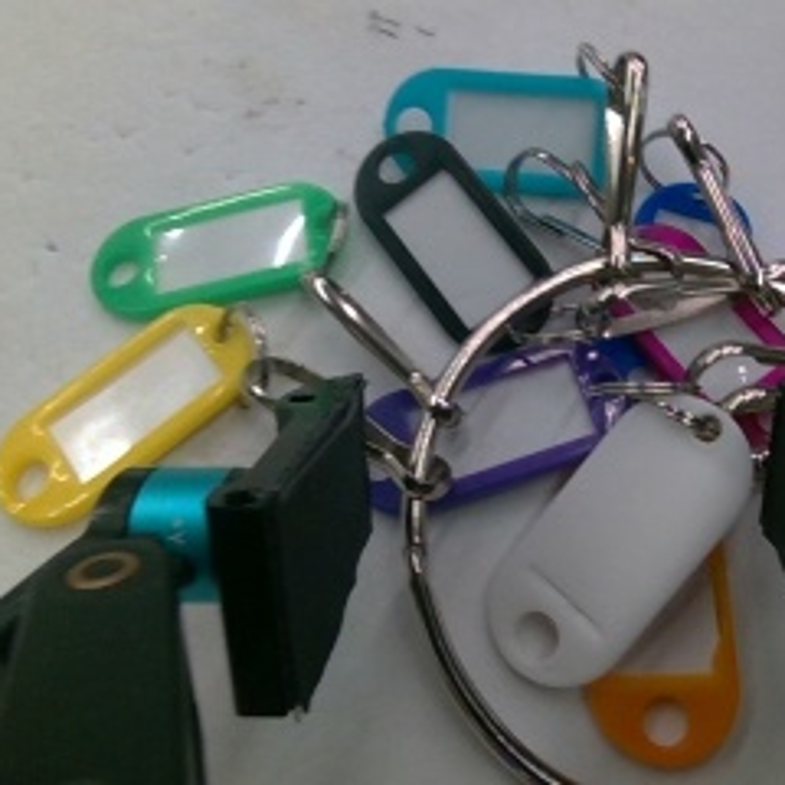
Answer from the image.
The yellow tag at (161, 384) is how far from the camera (cm)?
Answer:
~12.2 cm
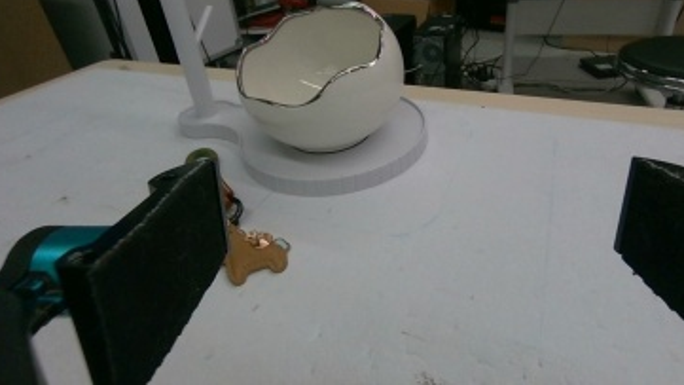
The egg-shaped white bowl at (323, 69) is how far from the camera (cm)?
Answer:
~38.1 cm
